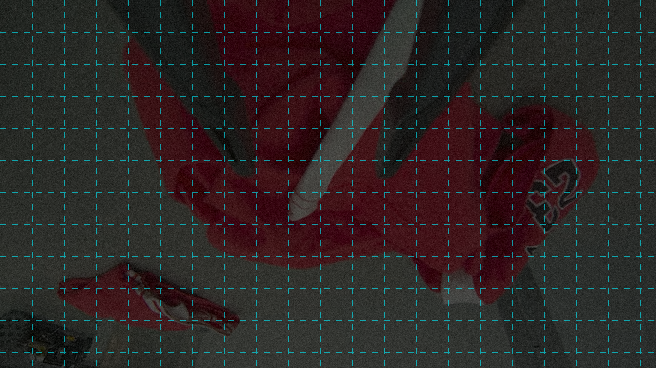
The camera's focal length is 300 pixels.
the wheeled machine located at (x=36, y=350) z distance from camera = 170.5 cm.
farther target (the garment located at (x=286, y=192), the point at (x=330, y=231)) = The point at (x=330, y=231).
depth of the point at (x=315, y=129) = 13.4 cm.
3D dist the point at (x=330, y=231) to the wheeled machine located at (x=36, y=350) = 257.1 cm.
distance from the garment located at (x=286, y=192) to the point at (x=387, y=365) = 62.4 cm.
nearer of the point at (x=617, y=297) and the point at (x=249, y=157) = The point at (x=249, y=157).
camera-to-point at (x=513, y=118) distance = 15.7 cm.
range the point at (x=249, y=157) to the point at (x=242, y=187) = 3.7 cm.
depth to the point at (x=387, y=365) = 61.7 cm.
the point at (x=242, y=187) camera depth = 12.9 cm.
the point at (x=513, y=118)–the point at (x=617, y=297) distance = 51.8 cm.
